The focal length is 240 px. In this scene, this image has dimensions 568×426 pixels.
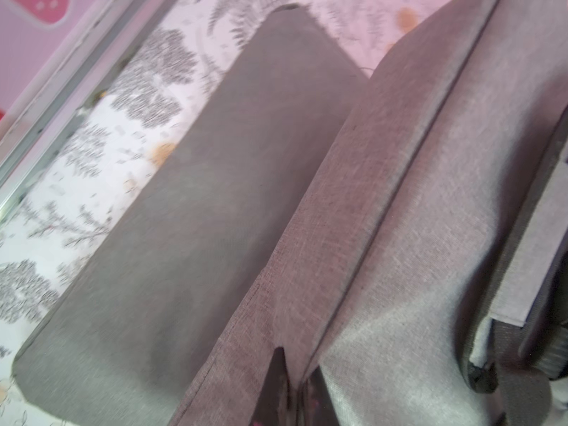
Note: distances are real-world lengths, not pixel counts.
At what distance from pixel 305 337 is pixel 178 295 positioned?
0.17m

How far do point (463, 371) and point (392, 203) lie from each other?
0.272 ft

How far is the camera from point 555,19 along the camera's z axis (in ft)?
0.31

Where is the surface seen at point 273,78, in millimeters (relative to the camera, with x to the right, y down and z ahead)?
(-9, -119, 228)

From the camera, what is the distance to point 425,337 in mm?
94

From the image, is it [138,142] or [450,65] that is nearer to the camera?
[450,65]

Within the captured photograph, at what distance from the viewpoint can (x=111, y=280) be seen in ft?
0.68

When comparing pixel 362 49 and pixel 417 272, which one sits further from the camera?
pixel 362 49

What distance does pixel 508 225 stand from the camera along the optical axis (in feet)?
0.32

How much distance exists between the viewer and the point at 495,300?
90 millimetres

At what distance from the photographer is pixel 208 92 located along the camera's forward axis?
0.799 ft

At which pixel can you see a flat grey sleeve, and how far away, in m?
(170, 240), 0.212 m

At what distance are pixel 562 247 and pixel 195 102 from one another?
0.28 m

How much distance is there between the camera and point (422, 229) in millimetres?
83

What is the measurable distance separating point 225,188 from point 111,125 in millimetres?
120

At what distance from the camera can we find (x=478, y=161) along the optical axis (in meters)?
0.09

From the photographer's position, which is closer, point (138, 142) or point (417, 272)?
point (417, 272)

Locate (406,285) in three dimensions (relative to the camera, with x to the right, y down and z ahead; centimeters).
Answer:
(4.6, 2.5, 8.5)
